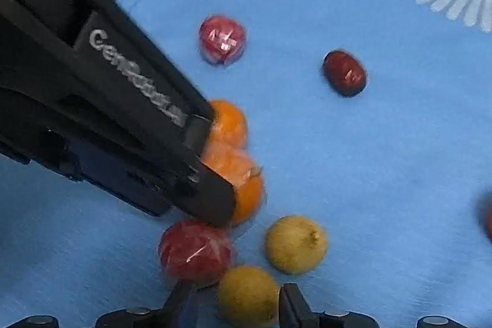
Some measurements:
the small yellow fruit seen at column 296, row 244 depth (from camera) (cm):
19.1
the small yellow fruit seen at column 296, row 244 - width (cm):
2.7
